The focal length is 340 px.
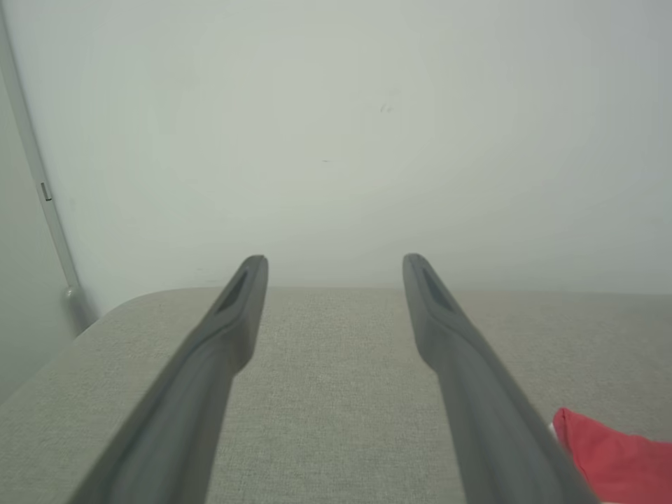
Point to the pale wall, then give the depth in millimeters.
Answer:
(349, 140), 617 millimeters

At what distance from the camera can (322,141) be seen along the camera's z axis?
620mm

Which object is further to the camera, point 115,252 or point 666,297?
point 115,252

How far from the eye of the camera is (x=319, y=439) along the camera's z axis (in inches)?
10.87

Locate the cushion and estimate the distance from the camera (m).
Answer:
(335, 392), 0.319 m

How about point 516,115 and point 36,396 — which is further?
point 516,115

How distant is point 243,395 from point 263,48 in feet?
1.759

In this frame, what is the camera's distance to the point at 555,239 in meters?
0.664

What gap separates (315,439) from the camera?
275 millimetres

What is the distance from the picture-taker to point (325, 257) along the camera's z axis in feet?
2.328

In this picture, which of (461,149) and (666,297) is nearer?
(666,297)

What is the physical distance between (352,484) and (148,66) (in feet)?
2.242

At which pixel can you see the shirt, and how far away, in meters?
(635,461), 0.212 meters

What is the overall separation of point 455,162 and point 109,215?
0.695 meters

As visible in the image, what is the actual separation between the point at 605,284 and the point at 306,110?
0.701 meters

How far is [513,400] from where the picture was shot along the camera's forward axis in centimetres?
6.1

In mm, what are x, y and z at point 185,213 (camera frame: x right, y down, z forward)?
(-298, -78, 696)

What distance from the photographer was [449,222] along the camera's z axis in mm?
662

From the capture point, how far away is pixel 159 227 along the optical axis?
2.342 ft

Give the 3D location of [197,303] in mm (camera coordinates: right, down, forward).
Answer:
(-194, 72, 495)
